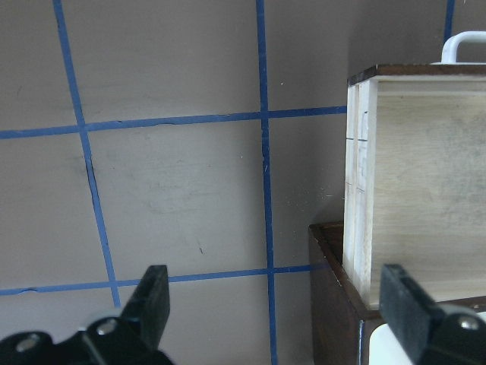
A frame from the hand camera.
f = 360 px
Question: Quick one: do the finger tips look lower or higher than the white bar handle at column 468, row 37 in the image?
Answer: lower

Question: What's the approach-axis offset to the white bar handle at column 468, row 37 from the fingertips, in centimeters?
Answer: 20

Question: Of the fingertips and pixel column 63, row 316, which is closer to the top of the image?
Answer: the fingertips

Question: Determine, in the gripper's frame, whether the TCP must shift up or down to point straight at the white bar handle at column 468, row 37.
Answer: up

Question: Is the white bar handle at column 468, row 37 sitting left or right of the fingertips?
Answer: right

